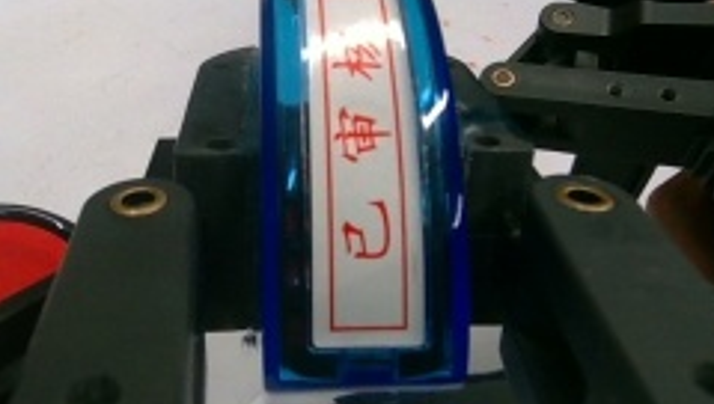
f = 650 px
[INFO] the blue stamp at pixel (361, 176) depth: 81 millimeters
[INFO] depth at the point at (560, 200): 81 millimeters
[INFO] camera-nearest of the point at (159, 96) and the point at (504, 158): the point at (504, 158)
[INFO] the point at (197, 141) camera depth: 83 millimeters
[INFO] the point at (409, 105) distance to camera: 84 millimeters
[INFO] the blue stamp at pixel (361, 176)–the point at (504, 158) distance: 19 millimeters
